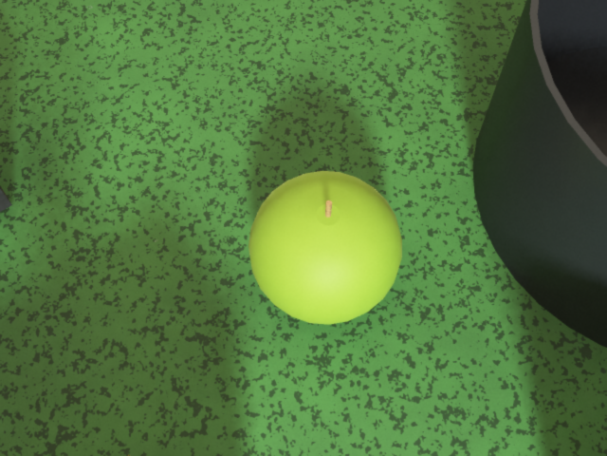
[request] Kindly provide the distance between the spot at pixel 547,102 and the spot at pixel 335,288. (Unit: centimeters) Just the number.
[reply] 11.0
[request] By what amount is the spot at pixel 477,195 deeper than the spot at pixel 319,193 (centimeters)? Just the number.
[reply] 6.7
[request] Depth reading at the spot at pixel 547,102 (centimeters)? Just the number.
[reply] 26.8
